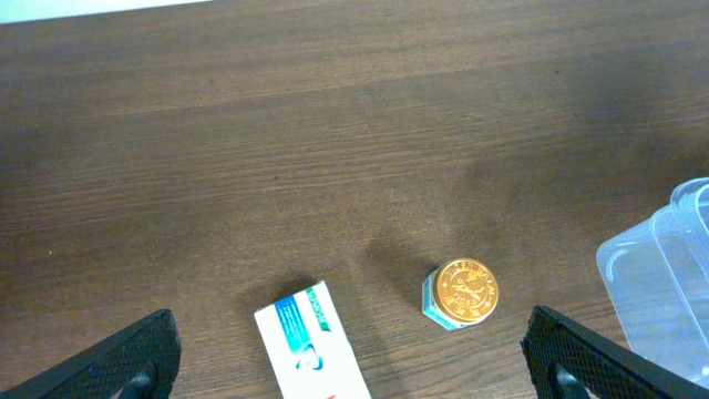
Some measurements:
Input: Can you estimate how wide the jar lid actually is in cm?
Output: About 4.0 cm.
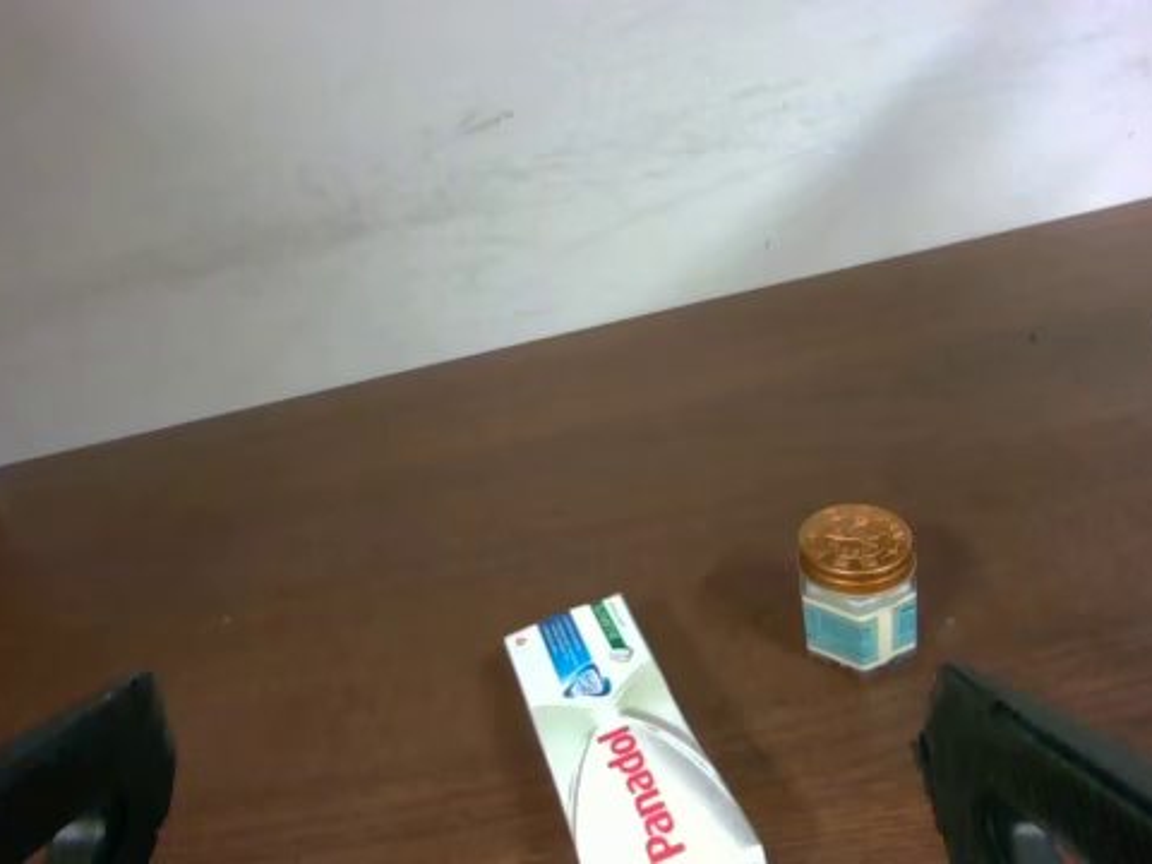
Input: Can you estimate how wide the small gold-lidded jar actually is in cm?
Output: About 3.9 cm.
